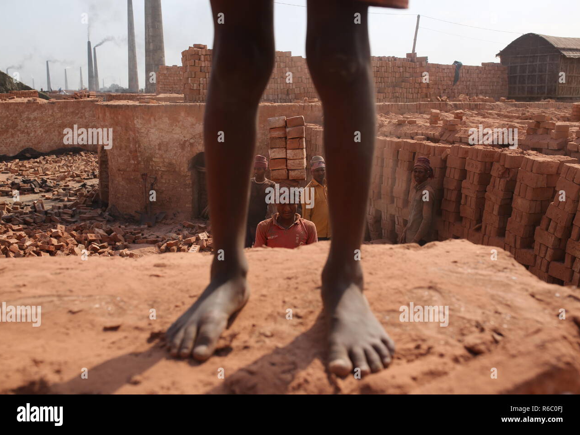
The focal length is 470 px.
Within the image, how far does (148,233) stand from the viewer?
424 inches

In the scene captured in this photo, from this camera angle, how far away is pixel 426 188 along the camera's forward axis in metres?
6.20

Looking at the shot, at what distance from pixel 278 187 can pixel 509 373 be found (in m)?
5.07

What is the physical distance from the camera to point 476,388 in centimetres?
122

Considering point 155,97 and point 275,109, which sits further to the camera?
point 155,97

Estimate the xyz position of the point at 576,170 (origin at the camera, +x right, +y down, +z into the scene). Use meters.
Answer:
(2.63, -0.43, 4.32)

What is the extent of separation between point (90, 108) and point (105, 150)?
9.04 metres

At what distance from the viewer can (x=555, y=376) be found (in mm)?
1288

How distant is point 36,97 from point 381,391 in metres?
24.1

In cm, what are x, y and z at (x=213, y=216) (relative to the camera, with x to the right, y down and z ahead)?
(-28, 0, 174)

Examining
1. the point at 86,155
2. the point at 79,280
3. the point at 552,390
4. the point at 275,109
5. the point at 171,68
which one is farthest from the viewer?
the point at 171,68

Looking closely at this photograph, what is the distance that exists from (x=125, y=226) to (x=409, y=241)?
25.0ft

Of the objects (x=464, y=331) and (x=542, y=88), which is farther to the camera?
(x=542, y=88)

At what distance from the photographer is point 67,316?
68.3 inches

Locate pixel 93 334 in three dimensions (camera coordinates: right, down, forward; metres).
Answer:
(-0.67, 0.40, 1.61)

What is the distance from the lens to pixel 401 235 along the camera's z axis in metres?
6.80

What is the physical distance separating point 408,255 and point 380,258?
5.4 inches

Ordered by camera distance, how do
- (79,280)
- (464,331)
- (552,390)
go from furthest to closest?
(79,280) → (464,331) → (552,390)

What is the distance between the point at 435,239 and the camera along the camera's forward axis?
6774 mm

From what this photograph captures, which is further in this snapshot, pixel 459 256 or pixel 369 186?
pixel 459 256

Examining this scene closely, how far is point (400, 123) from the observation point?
10.2m

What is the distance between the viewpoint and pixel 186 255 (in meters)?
2.47

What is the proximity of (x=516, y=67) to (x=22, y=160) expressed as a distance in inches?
907
